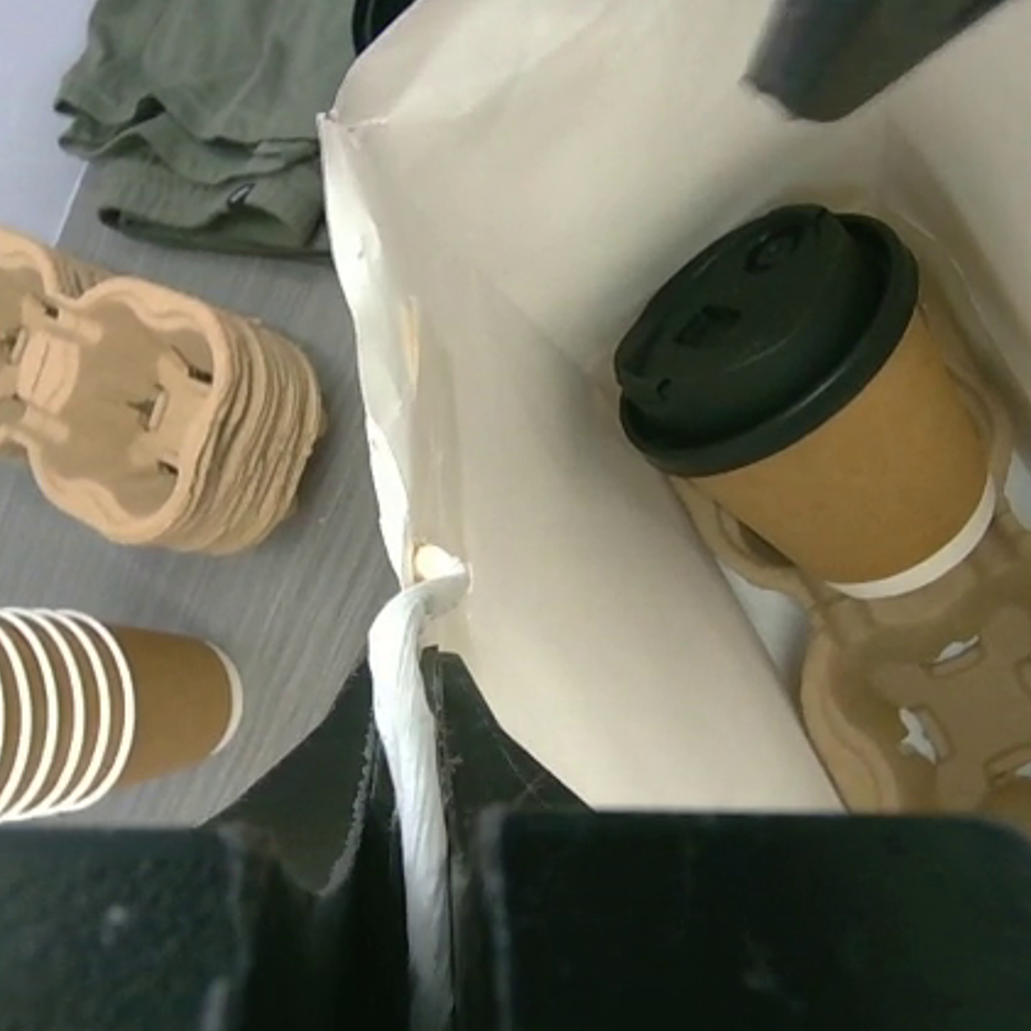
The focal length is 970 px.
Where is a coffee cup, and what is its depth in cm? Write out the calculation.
Location: (784, 383)
Endpoints: (742, 521), (917, 279)
Apparent size = sqrt((917 - 742)**2 + (521 - 279)**2) = 299 px
True size ~ 7.9 cm
Distance from the camera = focal length * true size / apparent size = 970 * 7.9 / 299 = 25.6 cm
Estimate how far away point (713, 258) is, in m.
0.250
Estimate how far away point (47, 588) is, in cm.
56.5
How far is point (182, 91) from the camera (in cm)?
48.3
